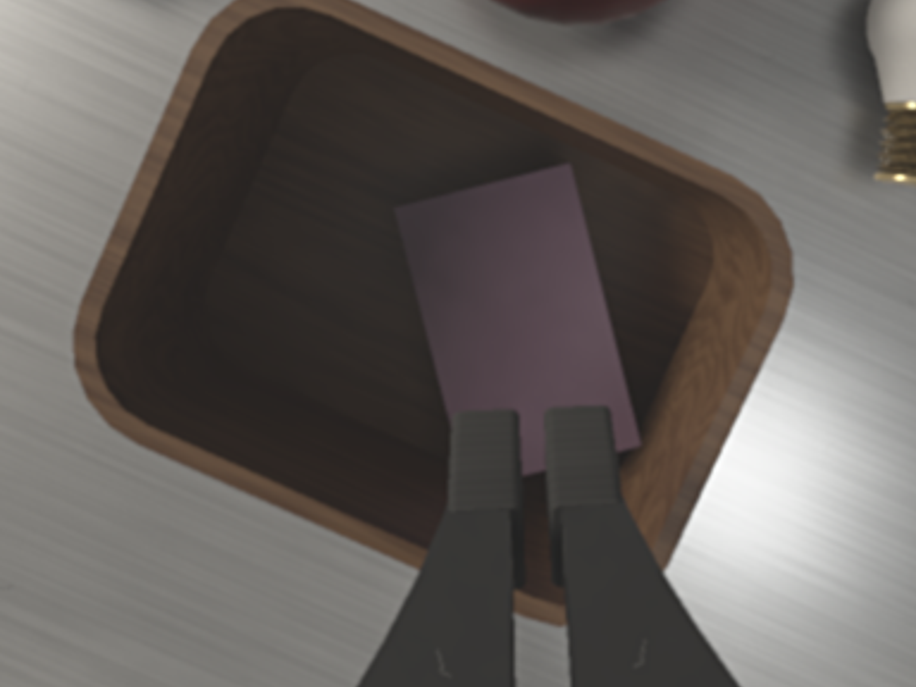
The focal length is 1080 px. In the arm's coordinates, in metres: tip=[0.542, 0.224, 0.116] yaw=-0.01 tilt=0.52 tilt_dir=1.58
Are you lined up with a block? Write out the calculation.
Block: at (516, 304)
Spot straight below the gripper: (534, 374)
Error right in the image ≈ -0.003 m
Error up in the image ≈ 0.016 m
Image right, in the arm's axes = (cos(yaw), sin(yaw)) = (cos(-0.01), sin(-0.01)) = (1.000, -0.010)
Image up, in the arm's axes = (-sin(yaw), cos(yaw)) = (0.010, 1.000)
Move = error right × image right + error up × image up = -0.003 × (1.000, -0.010) + 0.016 × (0.010, 1.000) = (-0.003, 0.016) m
Goal = tip + move = (0.542, 0.224) + (-0.003, 0.016) = (0.539, 0.240) m
Distance to move = √((-0.003)² + 0.016²) = 0.016 m
Lined up (within 0.02 m)? 0.016 < 0.02, so yes
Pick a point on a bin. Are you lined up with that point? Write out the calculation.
Bin: at (313, 299)
Spot straight below the gripper: (534, 374)
Error right in the image ≈ -0.050 m
Error up in the image ≈ 0.016 m
Image right, in the arm's axes = (cos(yaw), sin(yaw)) = (cos(-0.01), sin(-0.01)) = (1.000, -0.010)
Image up, in the arm's axes = (-sin(yaw), cos(yaw)) = (0.010, 1.000)
Move = error right × image right + error up × image up = -0.050 × (1.000, -0.010) + 0.016 × (0.010, 1.000) = (-0.050, 0.017) m
Goal = tip + move = (0.542, 0.224) + (-0.050, 0.017) = (0.492, 0.241) m
Distance to move = √((-0.050)² + 0.017²) = 0.053 m
Lined up (within 0.02 m)? 0.053 ≥ 0.02, so no
